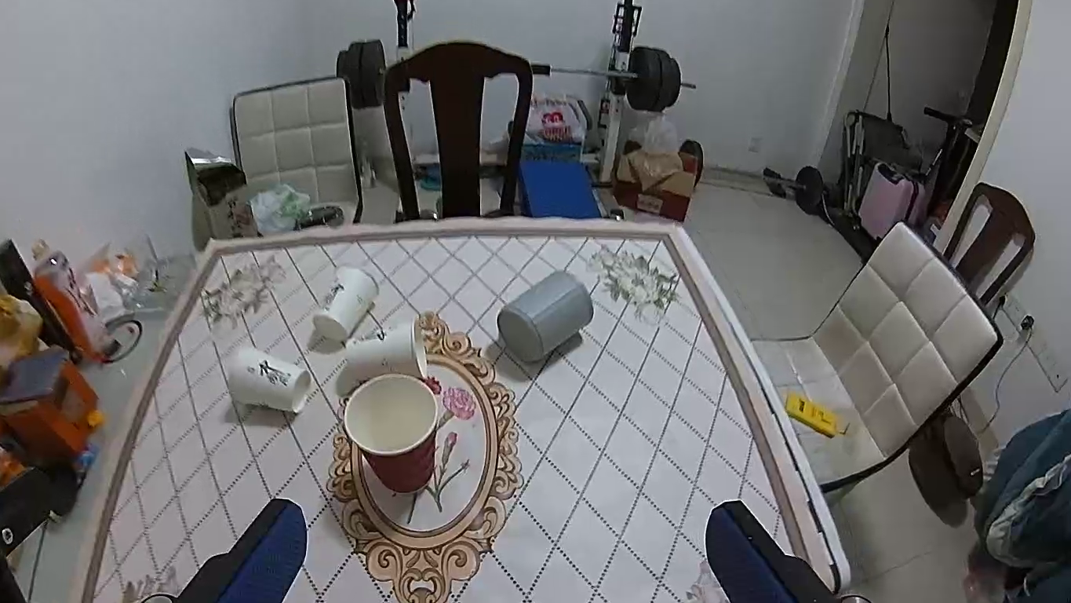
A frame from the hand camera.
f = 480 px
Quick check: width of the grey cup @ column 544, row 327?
Around 0.077 m across.

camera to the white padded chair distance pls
Roughly 0.837 m from the viewpoint.

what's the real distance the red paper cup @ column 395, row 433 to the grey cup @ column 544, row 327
My estimate is 0.233 m.

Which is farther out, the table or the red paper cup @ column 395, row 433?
The table, I'd say.

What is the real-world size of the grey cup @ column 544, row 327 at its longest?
I'd guess 0.125 m.

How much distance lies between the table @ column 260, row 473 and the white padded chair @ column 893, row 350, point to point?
About 1.221 m apart.

